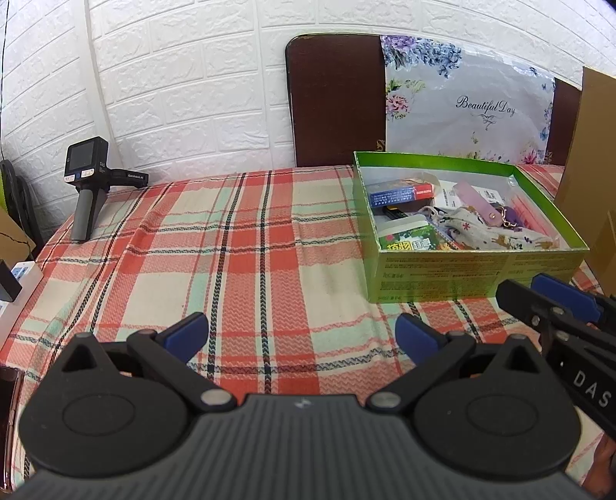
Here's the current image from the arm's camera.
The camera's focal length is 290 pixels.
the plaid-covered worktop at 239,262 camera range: 33 cm.
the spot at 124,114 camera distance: 44 cm.
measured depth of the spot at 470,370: 8 cm.
